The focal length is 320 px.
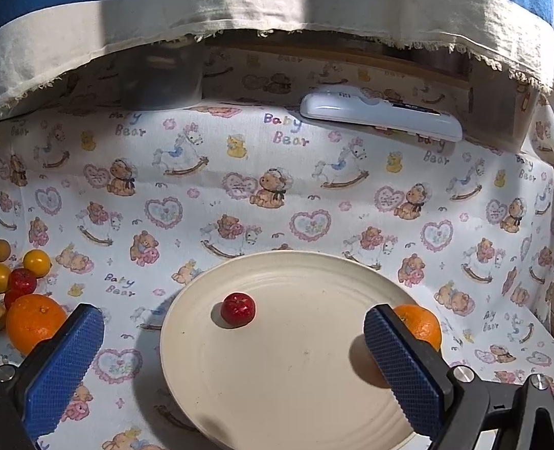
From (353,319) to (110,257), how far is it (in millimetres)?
234

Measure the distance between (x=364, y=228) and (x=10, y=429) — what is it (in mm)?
285

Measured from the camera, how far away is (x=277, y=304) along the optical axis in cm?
25.1

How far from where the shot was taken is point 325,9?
226mm

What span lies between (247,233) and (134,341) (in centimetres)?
13.7

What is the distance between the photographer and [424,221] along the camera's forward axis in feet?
0.932

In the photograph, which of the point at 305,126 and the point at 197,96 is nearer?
the point at 305,126

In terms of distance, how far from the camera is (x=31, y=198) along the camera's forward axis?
0.259m

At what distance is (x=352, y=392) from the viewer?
185 millimetres

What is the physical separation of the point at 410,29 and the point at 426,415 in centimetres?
23.0

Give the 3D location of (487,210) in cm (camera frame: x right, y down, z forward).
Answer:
(22.1, -1.3, 27.3)

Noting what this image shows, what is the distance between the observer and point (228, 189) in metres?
0.264

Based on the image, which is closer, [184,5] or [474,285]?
[184,5]

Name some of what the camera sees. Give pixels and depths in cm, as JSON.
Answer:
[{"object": "bear-print cloth", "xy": [235, 188], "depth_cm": 26.3}, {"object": "small red fruit", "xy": [237, 308], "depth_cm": 22.4}, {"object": "small orange", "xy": [419, 326], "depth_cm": 18.6}, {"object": "white remote", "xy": [381, 116], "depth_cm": 22.7}, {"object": "cream plate", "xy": [286, 382], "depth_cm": 18.9}]

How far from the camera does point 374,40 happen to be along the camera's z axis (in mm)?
246

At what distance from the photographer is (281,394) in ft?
0.590

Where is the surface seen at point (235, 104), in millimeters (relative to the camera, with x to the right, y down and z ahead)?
(-36, -109, 269)

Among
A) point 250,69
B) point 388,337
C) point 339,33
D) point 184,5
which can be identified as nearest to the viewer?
point 388,337
